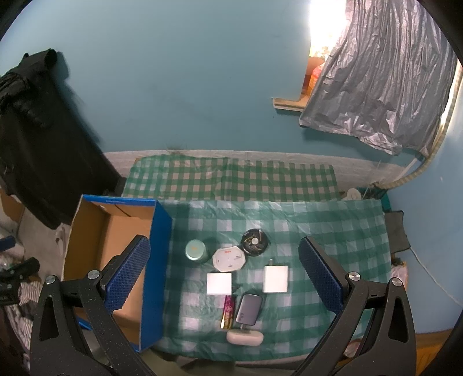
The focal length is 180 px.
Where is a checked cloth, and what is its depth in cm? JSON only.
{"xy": [332, 226], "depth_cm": 39.1}
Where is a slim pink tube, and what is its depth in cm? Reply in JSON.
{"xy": [228, 311], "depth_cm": 30.5}
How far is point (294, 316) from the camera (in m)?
0.292
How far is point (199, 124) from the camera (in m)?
0.763
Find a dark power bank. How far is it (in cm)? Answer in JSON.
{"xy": [249, 308], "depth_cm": 28.4}
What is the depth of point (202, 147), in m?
0.900
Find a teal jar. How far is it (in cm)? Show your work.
Location: (195, 250)
Opposite edges: (184, 248), (207, 252)
Span in the image = √((207 − 184)² + (252 − 248)²) = 23 px
Physical span ≈ 4.5 cm
Depth = focal length × physical span ÷ span in the image = 180 × 4.5 ÷ 23 = 35.2 cm
